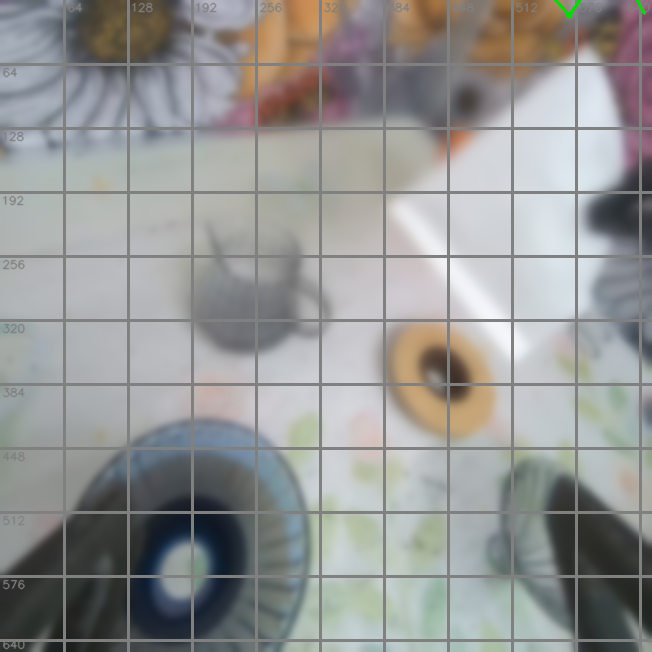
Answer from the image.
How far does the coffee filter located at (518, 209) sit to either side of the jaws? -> right by 9.1 centimetres
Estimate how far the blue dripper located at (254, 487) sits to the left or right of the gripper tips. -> left by 4.2 centimetres
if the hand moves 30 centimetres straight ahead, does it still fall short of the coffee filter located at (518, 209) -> no
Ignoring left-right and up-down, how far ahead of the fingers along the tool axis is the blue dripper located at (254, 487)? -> 7.5 centimetres
